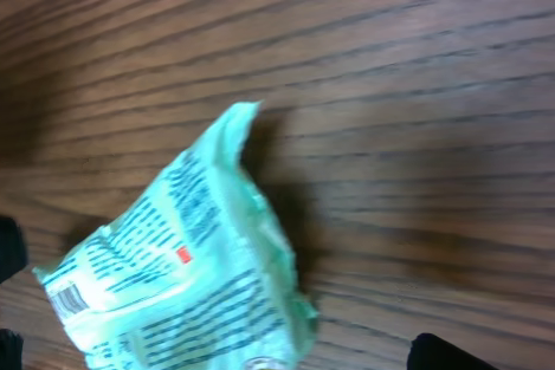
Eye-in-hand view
Operator: Is the small barcode at x=69, y=303 beyond where the jaws end up after a 0.025 metres advance along their pointing direction? Reply YES or NO.
Robot: YES.
Operator: Is the teal packet at x=185, y=312 beyond where the jaws end up after a 0.06 metres advance along their pointing direction? Reply YES or NO.
Robot: NO.
Operator: Measure the sideways offset of the small barcode at x=69, y=303 from the jaws.
Robot: 0.060 metres left.
Operator: how much do we shift the wrist sideways to center the fingers on the teal packet at x=185, y=312
Robot: 0.013 metres left.
